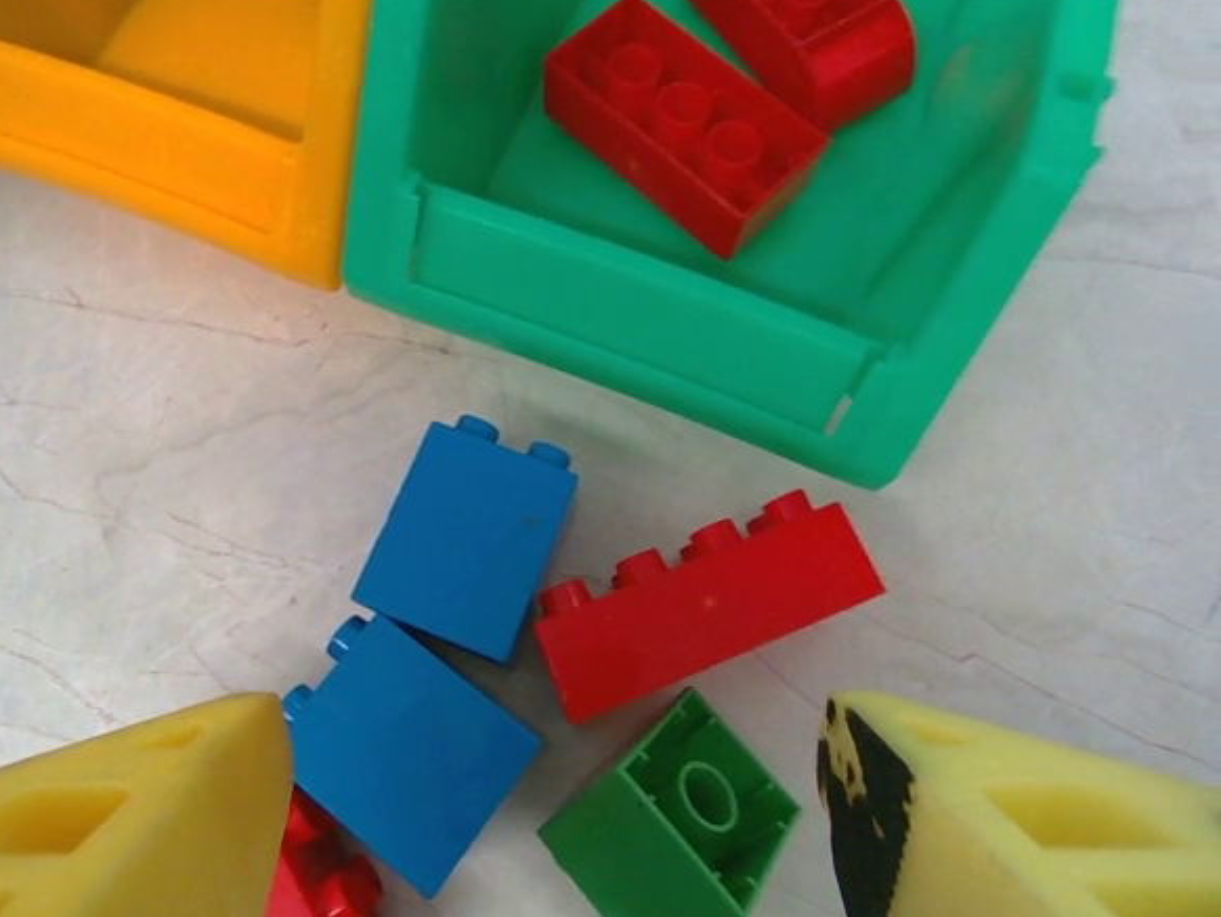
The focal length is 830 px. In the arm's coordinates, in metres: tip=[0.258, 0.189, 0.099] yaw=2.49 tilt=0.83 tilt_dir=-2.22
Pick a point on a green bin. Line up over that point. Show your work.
Green bin: at (634, 307)
Going straight down, the gripper lands at: (553, 740)
Offset right in the image ~ 0.017 m
Offset up in the image ~ 0.078 m
Image right, in the arm's axes = (cos(yaw), sin(yaw)) = (cos(2.49), sin(2.49)) = (-0.795, 0.606)
Image up, in the arm's axes = (-sin(yaw), cos(yaw)) = (-0.606, -0.795)
Move = offset right * image right + offset up * image up = 0.017 * (-0.795, 0.606) + 0.078 * (-0.606, -0.795) = (-0.061, -0.052) m
Target = tip + move = (0.258, 0.189) + (-0.061, -0.052) = (0.197, 0.137) m
Distance to move = sqrt((-0.061)**2 + (-0.052)**2) = 0.080 m
Lined up before moving (within 0.02 m)? 0.080 >= 0.02, so no
